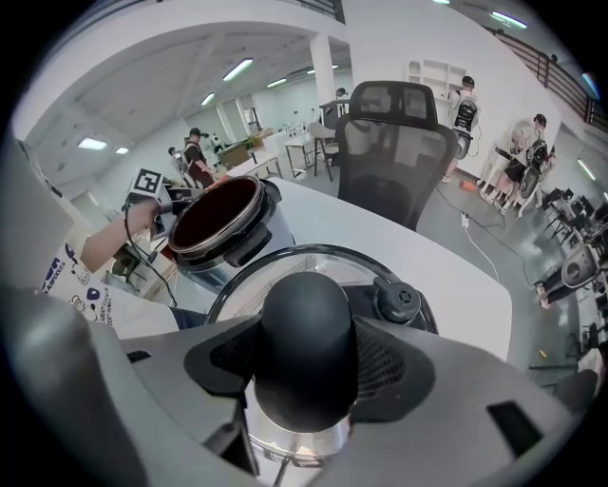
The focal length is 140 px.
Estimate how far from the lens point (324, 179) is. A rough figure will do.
2.2 m.
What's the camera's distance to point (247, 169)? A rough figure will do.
1.8 m.
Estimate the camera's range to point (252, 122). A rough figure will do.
5.0 m.
